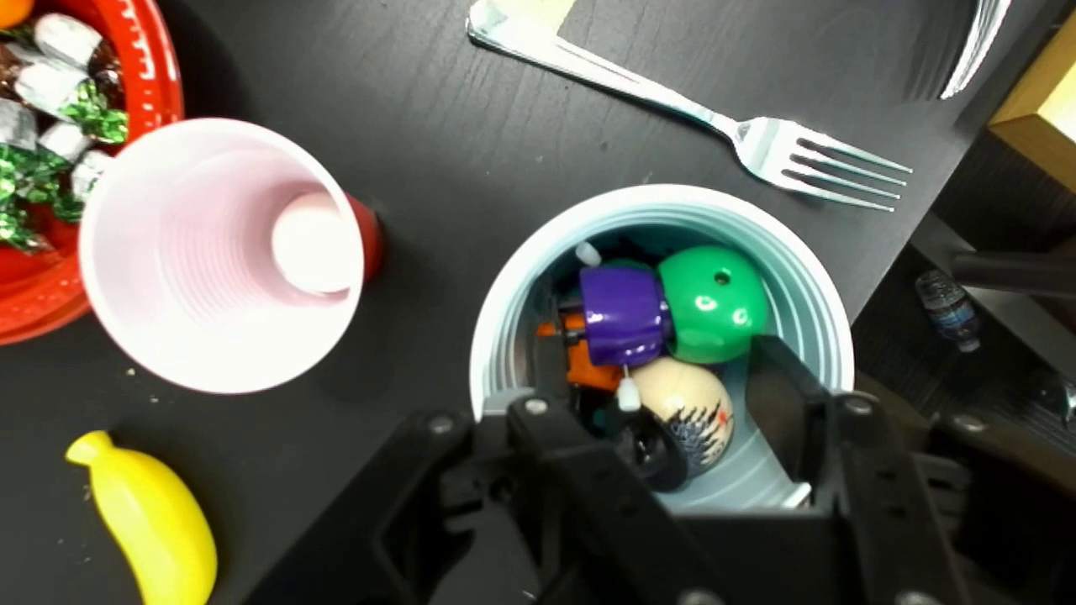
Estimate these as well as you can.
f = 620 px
Imagine showing someone this image flipped left-to-right; which object would they see farther right, the cup or the pale ball at [313, 244]?
the pale ball
Moving at the same steady speed straight from the camera, which could the gripper reach last, the pale ball at [313, 244] or the green ball at [714, 304]?
the pale ball
If the two objects switched spots, which would shift right in the camera's view, the pale ball at [313, 244] or the green ball at [714, 304]?
the pale ball
Suppose the yellow banana and the cup swapped spots. In the image, which side of the yellow banana would the cup then be on: left or right?
left
If a depth image from this camera shows near things brighter, would the cup appear brighter than the yellow banana?
yes
Which horizontal direction in the image must a gripper holding the green ball at [714, 304] go to deliver it to the yellow banana, left or right?
left
